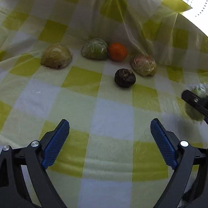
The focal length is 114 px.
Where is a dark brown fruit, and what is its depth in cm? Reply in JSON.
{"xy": [125, 77], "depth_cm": 18.7}
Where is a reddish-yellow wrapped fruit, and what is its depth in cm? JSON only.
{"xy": [144, 65], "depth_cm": 22.8}
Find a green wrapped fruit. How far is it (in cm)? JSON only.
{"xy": [95, 51], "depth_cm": 21.4}
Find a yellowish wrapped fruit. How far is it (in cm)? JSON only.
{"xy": [57, 56], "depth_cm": 17.4}
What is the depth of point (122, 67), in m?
0.238
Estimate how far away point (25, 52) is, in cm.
17.9
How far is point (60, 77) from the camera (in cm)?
17.1
